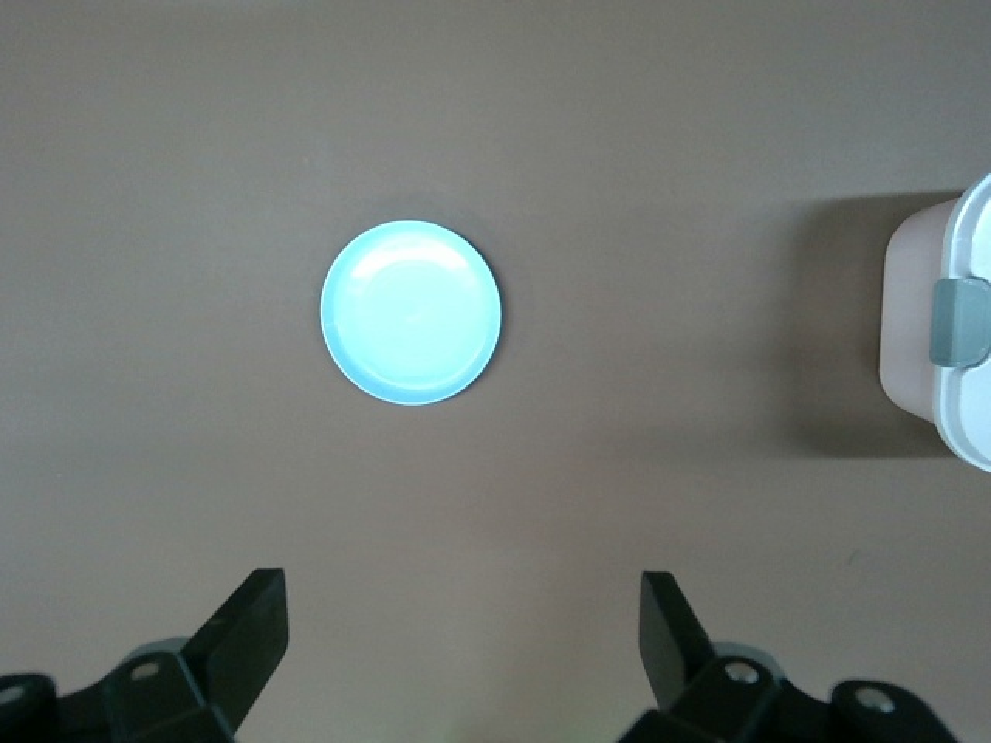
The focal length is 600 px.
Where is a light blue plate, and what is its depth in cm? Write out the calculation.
Pixel: (411, 310)
Endpoints: (411, 222), (411, 404)
Apparent size = 404 − 222 = 182 px
True size ≈ 18.4 cm
Distance from the camera = focal length × true size / apparent size = 600 × 18.4 / 182 = 60.7 cm
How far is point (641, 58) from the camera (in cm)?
56.8
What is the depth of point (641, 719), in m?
0.09
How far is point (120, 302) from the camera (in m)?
0.65
